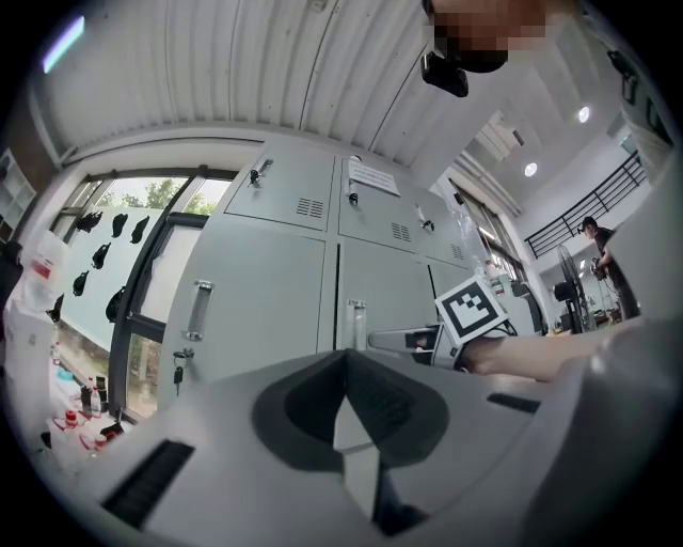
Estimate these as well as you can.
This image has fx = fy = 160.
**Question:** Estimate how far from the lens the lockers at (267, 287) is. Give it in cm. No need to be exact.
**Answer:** Around 29 cm

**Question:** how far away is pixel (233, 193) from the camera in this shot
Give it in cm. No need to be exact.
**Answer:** Around 36 cm

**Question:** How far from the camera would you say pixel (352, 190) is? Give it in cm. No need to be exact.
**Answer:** Around 51 cm

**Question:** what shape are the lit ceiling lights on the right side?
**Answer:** round

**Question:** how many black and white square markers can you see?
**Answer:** one

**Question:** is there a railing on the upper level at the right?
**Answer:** Yes, there's a dark railing up on the right side.

